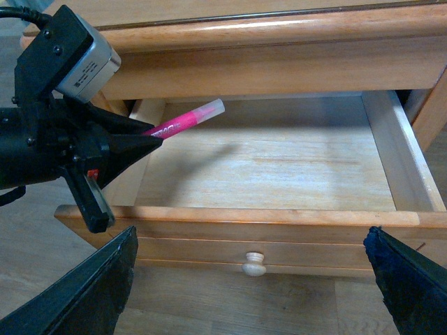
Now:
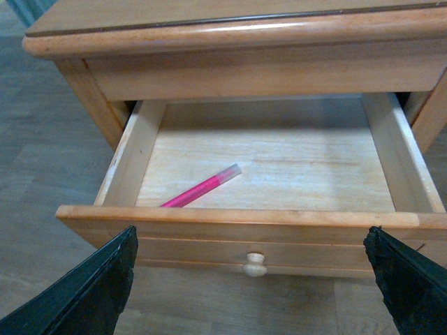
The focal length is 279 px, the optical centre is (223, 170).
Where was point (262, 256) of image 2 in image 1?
[262, 255]
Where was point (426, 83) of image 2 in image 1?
[426, 81]
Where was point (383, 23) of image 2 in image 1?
[383, 20]
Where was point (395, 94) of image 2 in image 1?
[396, 92]
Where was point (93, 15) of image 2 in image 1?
[91, 14]
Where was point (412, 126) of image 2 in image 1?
[412, 124]
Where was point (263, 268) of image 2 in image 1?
[262, 267]
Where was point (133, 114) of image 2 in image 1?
[132, 113]
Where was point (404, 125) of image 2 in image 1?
[405, 123]
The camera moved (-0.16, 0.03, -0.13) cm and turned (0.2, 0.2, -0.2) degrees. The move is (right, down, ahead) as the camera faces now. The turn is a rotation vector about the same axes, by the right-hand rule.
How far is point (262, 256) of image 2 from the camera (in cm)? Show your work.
Match in image 1: (262, 255)
Lens distortion: small
Corrected for the turn = (262, 255) rotated by (-0.2, -0.2, 0.2) degrees = (261, 256)
Disparity in x = 261 − 262 = -1 px, too small to triangulate
Depth by eye ≈ 28.2 cm
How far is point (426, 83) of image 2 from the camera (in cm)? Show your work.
Match in image 1: (426, 81)
Lens distortion: small
Corrected for the turn = (426, 81) rotated by (-0.2, -0.2, 0.2) degrees = (425, 83)
Disparity in x = 425 − 426 = -1 px, too small to triangulate
Depth by eye ≈ 28.9 cm
